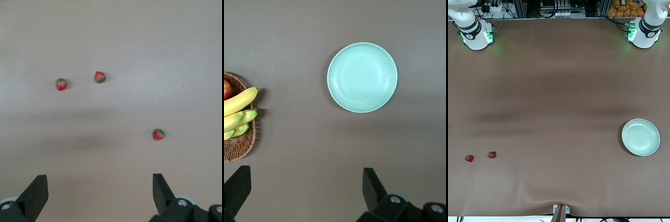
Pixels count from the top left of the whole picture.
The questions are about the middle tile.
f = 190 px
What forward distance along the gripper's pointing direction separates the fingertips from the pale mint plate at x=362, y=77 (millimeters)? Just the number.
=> 408
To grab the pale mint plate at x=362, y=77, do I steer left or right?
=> right
